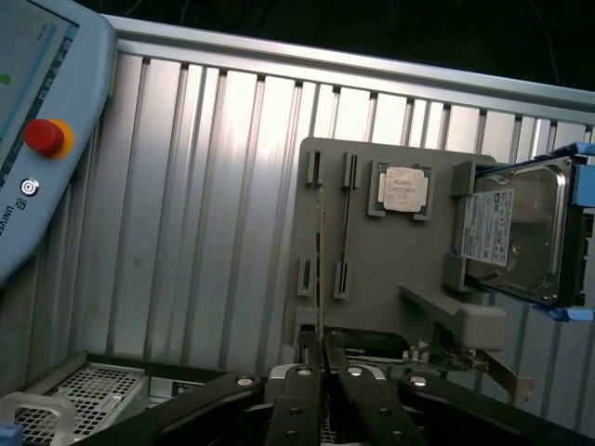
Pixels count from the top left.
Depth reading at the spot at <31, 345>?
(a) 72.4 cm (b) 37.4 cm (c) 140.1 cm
(b)
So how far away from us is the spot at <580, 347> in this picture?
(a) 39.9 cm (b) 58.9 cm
(a)
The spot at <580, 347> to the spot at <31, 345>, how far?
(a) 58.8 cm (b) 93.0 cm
(a)
